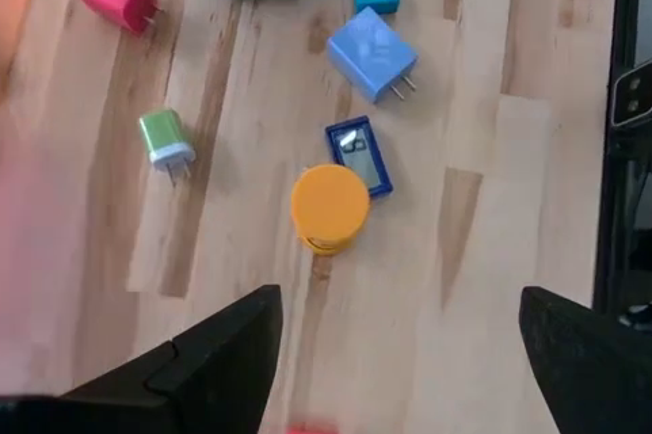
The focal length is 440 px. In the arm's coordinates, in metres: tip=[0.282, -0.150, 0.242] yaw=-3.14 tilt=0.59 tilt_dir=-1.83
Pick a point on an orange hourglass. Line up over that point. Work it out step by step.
Orange hourglass: at (331, 208)
Going straight down, the gripper lands at: (322, 325)
Gap right in the picture ≈ -0.005 m, ignoring height (the point only appears right of the landing spot because of the viewpoint)
Gap up in the picture ≈ 0.062 m
Picture right, in the arm's axes = (cos(yaw), sin(yaw)) = (cos(-3.14), sin(-3.14)) = (-1.000, -0.002)
Picture up, in the arm's axes = (-sin(yaw), cos(yaw)) = (0.002, -1.000)
Move = gap right · picture right + gap up · picture up = -0.005 · (-1.000, -0.002) + 0.062 · (0.002, -1.000) = (0.005, -0.062) m
New position = tip + move = (0.282, -0.150) + (0.005, -0.062) = (0.287, -0.212) m
Distance to move = √(0.005² + (-0.062)²) = 0.062 m
Lined up before moving (within 0.02 m)? 0.062 ≥ 0.02, so no
